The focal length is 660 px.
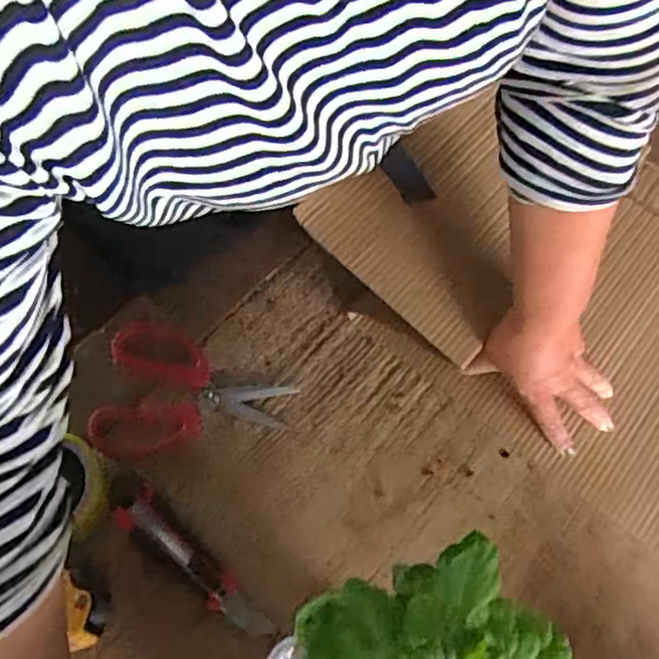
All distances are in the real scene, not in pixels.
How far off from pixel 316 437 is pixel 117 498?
18.6cm

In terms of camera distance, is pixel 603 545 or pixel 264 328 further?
pixel 264 328

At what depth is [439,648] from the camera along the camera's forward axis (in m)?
0.298

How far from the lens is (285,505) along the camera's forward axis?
597mm

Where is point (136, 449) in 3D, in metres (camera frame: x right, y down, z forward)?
(-0.173, 0.108, 0.594)

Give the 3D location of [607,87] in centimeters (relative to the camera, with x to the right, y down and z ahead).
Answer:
(16.8, -14.6, 40.1)

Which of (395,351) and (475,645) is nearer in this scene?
(475,645)

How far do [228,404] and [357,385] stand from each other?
127 millimetres

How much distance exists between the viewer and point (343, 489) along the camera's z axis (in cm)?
60.5

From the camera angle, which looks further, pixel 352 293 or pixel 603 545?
pixel 352 293

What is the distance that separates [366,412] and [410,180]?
22.3 cm

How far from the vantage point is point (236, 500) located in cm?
59.5

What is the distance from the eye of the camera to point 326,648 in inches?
12.26

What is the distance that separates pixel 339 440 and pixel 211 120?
1.315ft

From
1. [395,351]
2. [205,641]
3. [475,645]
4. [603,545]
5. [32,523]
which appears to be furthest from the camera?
[395,351]

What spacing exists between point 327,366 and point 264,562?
19.4 centimetres

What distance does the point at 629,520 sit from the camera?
0.605 meters

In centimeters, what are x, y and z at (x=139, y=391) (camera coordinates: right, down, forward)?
(-17.7, 5.7, 61.6)

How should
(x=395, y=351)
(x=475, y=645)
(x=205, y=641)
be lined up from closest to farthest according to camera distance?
(x=475, y=645) → (x=205, y=641) → (x=395, y=351)

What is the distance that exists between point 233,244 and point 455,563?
46.8 cm

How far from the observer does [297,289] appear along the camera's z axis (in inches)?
27.43

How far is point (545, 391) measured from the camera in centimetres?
59.1

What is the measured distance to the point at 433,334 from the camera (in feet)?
1.957
